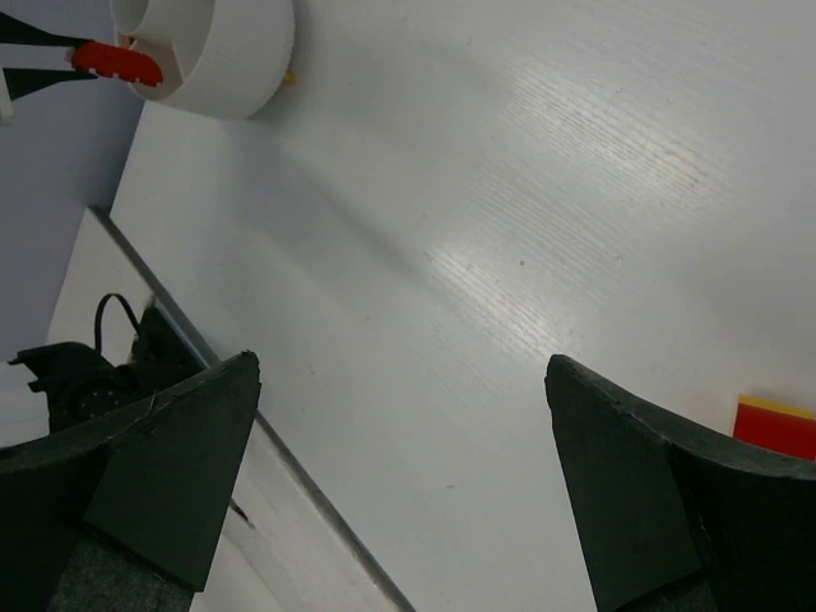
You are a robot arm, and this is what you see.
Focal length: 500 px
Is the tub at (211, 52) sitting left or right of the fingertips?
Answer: left
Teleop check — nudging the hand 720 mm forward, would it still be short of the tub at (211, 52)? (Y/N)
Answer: N
